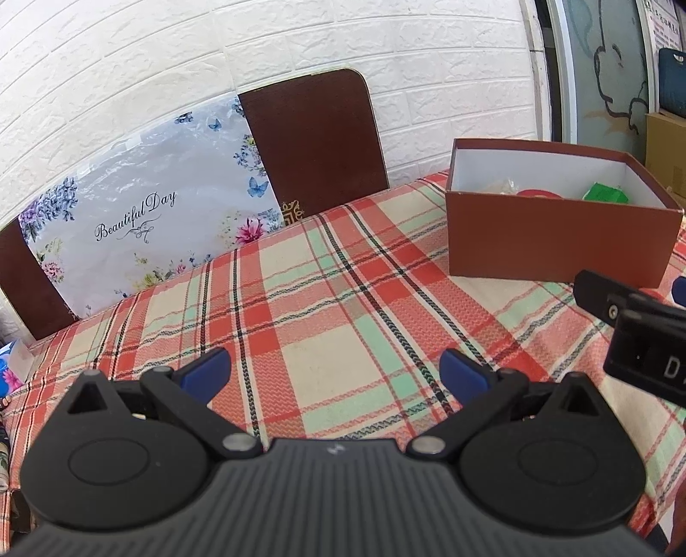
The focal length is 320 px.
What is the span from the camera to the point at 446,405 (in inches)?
8.71

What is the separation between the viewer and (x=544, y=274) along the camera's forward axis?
282mm

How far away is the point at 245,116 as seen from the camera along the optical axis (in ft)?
1.421

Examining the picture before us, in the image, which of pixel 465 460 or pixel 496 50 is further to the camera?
pixel 496 50

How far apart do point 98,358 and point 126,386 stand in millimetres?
392

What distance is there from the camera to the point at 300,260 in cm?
43.0

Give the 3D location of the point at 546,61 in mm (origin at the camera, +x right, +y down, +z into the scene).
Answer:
(532, -537, 529)

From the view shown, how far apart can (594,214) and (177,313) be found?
0.498 meters

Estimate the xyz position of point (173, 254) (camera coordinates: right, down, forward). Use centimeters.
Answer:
(-27.2, -3.7, 49.5)

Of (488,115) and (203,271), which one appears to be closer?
(203,271)

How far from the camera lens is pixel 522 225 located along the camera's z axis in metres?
0.260

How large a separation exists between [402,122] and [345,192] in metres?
0.174

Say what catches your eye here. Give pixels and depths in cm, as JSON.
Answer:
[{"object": "brown open box", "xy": [553, 240], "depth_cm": 25.3}, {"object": "plaid tablecloth", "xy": [326, 300], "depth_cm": 35.4}]

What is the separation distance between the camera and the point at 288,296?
0.378 metres

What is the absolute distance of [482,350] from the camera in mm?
252

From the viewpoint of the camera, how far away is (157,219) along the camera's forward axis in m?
0.458

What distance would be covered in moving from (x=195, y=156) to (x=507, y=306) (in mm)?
464

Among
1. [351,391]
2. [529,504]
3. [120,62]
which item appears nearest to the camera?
[529,504]
